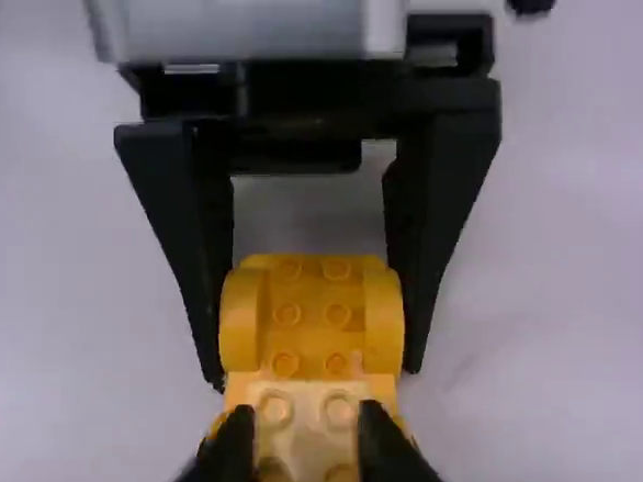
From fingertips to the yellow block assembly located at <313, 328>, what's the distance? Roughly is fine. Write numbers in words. Three centimetres
